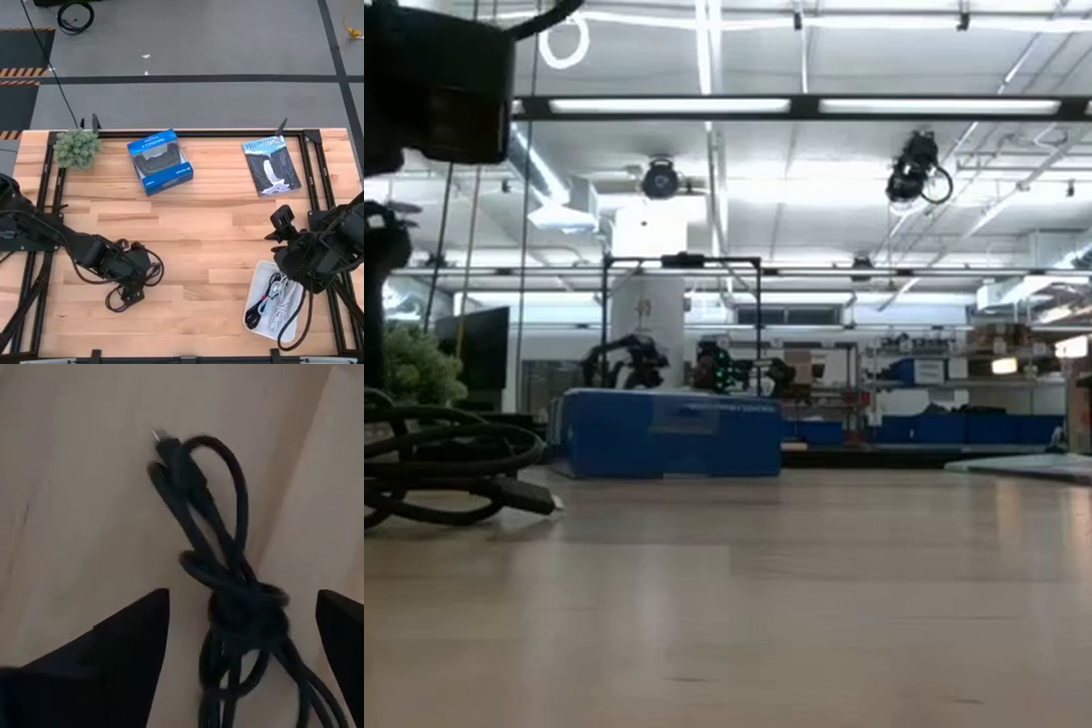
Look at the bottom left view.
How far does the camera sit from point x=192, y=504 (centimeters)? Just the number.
15.5
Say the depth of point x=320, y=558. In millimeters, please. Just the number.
175
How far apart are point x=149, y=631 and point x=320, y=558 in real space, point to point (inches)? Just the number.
4.9
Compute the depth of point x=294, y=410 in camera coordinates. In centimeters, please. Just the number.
17.0
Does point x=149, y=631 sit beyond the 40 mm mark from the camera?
yes
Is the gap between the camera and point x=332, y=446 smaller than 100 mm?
no
